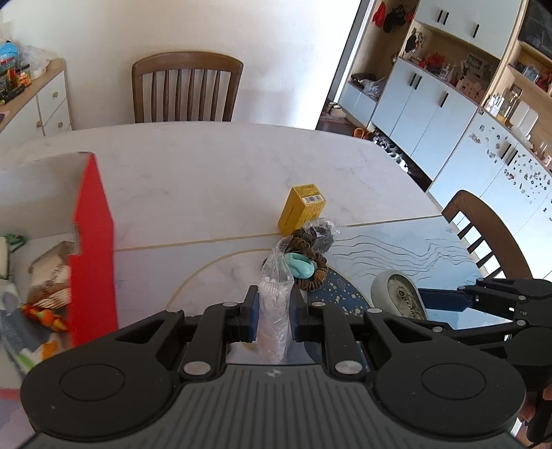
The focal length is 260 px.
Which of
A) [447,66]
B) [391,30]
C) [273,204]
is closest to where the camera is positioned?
[273,204]

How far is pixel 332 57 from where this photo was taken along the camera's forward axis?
1070mm

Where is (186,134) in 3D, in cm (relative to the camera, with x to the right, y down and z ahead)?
(-16.3, -17.9, 44.0)

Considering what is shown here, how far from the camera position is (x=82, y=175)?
0.207 m

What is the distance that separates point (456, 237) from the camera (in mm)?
442

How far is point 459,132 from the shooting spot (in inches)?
60.24

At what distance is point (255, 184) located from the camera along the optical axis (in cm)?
38.7

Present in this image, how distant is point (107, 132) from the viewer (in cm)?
39.7

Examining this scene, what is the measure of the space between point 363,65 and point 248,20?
7.564ft

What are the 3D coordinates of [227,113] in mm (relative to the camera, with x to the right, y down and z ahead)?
(-205, -513, 1044)

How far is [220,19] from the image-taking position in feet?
2.548

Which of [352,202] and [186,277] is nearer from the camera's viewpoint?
[186,277]

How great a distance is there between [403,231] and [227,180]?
0.301 metres

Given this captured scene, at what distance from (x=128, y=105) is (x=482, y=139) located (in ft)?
7.348

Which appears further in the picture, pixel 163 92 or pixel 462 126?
pixel 462 126

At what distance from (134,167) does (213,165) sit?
0.128m

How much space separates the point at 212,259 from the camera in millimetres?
285

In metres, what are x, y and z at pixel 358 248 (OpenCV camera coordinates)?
(0.119, 0.026, 0.351)

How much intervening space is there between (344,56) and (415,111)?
3.982ft

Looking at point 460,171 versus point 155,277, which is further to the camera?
point 460,171

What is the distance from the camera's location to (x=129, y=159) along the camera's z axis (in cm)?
36.3

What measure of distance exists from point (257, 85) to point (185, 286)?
1116 millimetres

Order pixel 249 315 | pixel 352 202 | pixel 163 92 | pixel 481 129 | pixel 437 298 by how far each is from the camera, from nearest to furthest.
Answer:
1. pixel 249 315
2. pixel 437 298
3. pixel 352 202
4. pixel 163 92
5. pixel 481 129
